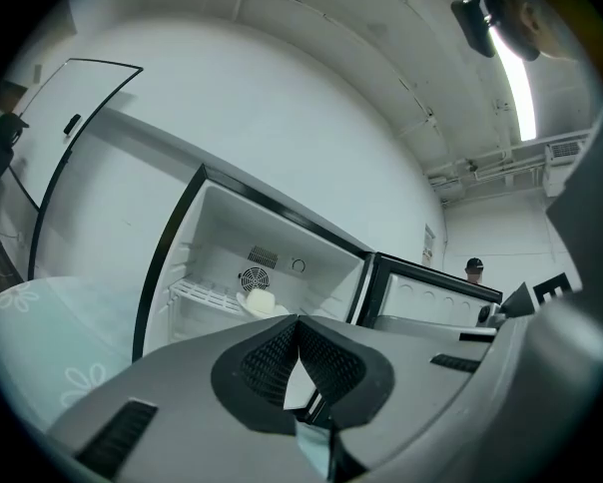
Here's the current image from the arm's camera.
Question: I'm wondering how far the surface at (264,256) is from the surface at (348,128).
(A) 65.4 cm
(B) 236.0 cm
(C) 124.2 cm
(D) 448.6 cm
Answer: C

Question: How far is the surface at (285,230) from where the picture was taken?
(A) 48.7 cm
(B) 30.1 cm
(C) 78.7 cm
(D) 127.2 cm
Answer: B

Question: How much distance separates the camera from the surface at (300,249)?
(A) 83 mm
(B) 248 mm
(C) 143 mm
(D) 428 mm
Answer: D

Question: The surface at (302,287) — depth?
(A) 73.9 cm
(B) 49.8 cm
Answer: B

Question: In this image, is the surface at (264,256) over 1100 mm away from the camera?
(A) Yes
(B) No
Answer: B

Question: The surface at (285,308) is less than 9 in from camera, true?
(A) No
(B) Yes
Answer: A

